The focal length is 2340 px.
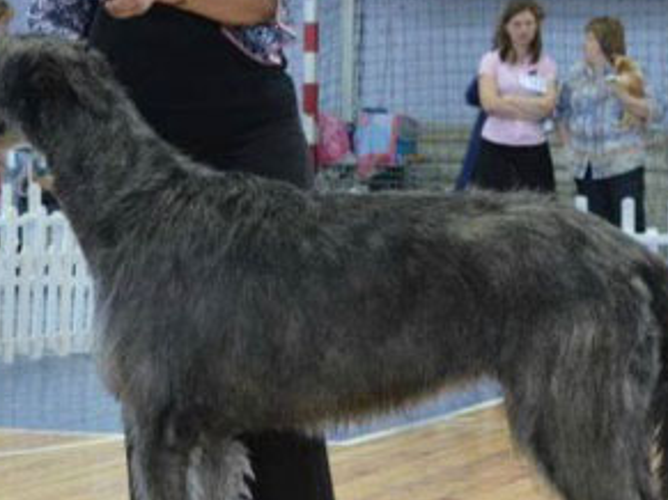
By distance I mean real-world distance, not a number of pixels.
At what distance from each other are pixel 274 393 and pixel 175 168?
0.51 metres

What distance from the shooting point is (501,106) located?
12469 mm

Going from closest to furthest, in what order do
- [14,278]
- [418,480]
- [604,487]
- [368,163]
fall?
[604,487] < [418,480] < [14,278] < [368,163]

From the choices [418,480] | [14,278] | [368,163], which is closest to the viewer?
[418,480]

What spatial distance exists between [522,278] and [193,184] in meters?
0.72

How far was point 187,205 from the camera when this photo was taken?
4656 millimetres

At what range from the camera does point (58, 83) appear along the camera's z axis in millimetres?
4681

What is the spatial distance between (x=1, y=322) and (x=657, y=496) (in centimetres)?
699

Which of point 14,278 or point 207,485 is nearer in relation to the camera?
point 207,485

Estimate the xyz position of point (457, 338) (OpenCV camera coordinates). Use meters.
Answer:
(0.24, 0.17, 4.48)

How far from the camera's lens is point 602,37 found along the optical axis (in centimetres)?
1322

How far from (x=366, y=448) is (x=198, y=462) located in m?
3.80

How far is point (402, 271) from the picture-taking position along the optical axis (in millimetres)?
4489

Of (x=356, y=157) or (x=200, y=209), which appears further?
(x=356, y=157)

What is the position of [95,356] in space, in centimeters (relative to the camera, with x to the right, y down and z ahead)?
(-48, 21, 470)

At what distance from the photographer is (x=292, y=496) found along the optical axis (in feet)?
16.8

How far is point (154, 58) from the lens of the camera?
501cm

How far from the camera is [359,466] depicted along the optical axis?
26.1 ft

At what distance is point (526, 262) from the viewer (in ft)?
14.5

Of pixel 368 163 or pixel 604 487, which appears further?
pixel 368 163

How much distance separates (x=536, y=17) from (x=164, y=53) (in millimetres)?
7963

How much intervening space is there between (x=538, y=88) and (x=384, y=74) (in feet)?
19.7

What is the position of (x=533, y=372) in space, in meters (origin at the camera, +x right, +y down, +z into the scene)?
(0.38, 0.23, 4.40)
